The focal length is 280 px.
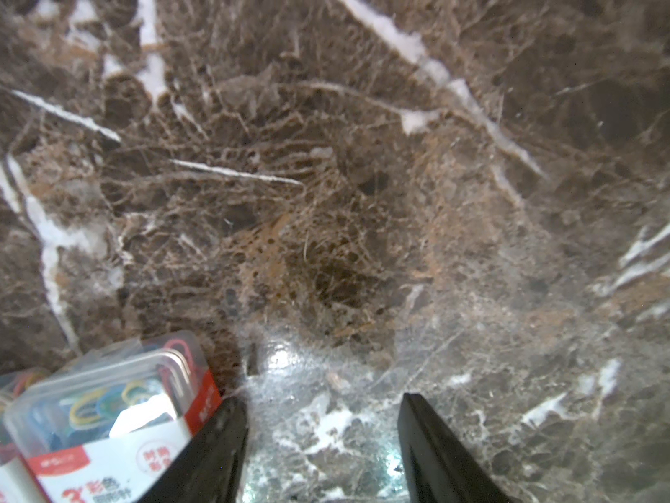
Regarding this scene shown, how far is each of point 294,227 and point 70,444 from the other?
0.300 ft

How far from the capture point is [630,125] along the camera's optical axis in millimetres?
96

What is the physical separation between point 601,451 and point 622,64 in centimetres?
14.8

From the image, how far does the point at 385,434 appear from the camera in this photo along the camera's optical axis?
0.393 ft

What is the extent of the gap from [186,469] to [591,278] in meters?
0.143

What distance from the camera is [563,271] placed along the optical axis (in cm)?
10.8

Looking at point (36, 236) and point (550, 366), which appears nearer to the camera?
point (36, 236)

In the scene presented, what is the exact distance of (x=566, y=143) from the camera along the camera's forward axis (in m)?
0.096

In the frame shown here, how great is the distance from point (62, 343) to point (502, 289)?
0.533 ft

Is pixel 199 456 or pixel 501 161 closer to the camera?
pixel 199 456

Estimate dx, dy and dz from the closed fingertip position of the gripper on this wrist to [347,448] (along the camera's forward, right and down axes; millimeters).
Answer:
(25, 9, 28)

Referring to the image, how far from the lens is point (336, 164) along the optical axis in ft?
0.298

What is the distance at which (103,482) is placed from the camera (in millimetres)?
84

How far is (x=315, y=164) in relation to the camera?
90 mm

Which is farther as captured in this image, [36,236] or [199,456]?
[36,236]

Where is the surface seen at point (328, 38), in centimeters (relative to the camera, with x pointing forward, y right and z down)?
(8.2, -0.2, -5.8)

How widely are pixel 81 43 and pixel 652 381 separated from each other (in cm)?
23.6

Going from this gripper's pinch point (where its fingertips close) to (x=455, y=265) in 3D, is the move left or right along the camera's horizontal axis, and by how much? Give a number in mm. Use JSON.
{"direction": "right", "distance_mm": 47}

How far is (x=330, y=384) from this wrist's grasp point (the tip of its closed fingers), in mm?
16

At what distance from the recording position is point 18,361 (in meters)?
0.098

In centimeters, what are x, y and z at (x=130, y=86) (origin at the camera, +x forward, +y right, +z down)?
(8.0, -6.1, -4.5)

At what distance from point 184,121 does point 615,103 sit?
0.448ft

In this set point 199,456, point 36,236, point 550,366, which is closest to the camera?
point 199,456

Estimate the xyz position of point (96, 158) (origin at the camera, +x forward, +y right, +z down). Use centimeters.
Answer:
(8.4, -7.4, -2.7)

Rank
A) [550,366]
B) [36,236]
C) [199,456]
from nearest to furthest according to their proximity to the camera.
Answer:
1. [199,456]
2. [36,236]
3. [550,366]

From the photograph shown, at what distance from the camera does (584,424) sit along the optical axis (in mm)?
128

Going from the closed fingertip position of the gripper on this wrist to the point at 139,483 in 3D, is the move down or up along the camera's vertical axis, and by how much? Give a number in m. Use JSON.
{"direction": "down", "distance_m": 0.017}
